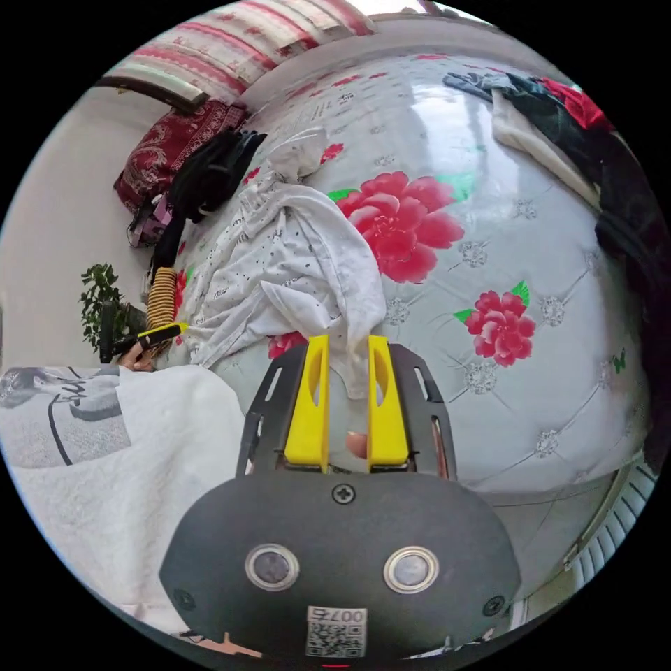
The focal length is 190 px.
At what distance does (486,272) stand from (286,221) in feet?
1.221

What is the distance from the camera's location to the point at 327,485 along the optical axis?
0.046m

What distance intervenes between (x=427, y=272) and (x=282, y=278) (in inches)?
9.48

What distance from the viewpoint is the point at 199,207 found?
21.49 inches

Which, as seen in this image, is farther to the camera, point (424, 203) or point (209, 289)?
point (209, 289)

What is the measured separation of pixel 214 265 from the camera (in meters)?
0.465

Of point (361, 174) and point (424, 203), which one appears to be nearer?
point (424, 203)

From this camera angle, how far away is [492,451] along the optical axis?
0.528ft

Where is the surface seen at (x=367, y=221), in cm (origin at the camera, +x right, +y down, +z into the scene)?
(4.8, -18.7, 27.0)

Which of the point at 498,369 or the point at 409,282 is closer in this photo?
the point at 498,369

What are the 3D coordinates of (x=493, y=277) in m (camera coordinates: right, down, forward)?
(0.189, -0.077, 0.184)

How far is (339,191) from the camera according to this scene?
30.3 cm

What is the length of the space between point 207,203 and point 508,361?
958 mm

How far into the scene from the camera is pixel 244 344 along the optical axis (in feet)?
1.202

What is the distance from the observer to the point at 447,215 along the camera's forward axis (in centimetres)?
21.3

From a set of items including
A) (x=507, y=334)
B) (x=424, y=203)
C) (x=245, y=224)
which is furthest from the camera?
(x=245, y=224)

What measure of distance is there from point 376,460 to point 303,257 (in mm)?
327

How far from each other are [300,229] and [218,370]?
35.3cm

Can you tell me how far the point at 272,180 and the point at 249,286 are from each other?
0.261 m

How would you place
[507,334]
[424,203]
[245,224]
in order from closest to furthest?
[507,334] → [424,203] → [245,224]

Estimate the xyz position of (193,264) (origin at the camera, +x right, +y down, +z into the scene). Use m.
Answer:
(-0.539, -0.289, 0.586)

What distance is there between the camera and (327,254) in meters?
0.294

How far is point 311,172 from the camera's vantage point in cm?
34.1
